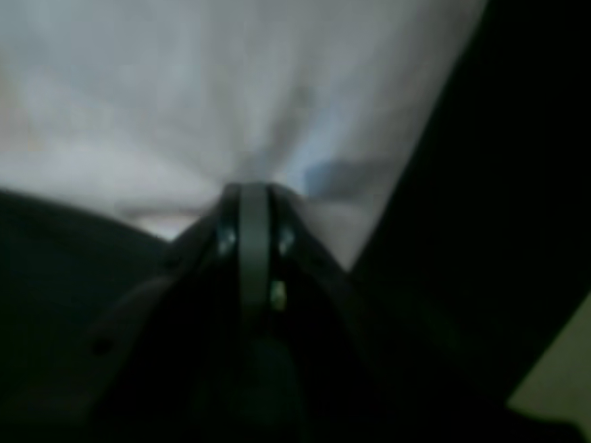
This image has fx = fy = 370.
If I'm looking through this camera, how far away is point x=183, y=38?
[A] 10.3 cm [B] 40.9 cm [C] 20.5 cm [D] 5.1 cm
Answer: [A] 10.3 cm
Estimate, in the real 3D scene, the distance from the T-shirt at x=163, y=92 to point x=160, y=83.
Answer: 0.3 cm
Does the gap between the lens and the T-shirt at x=163, y=92 exceed 5.6 cm?
[A] Yes [B] No
Answer: [A] Yes
In this picture, how far from the camera is point x=34, y=111?
[A] 11.2 cm [B] 7.5 cm
Answer: [A] 11.2 cm
Depth of point x=160, y=83 from the viewer?
[A] 10.9 cm [B] 7.6 cm
Answer: [A] 10.9 cm
What's the as-the-crow-flies distance from point x=451, y=19 to point x=34, y=111?
[A] 13.1 cm [B] 25.5 cm
Answer: [A] 13.1 cm
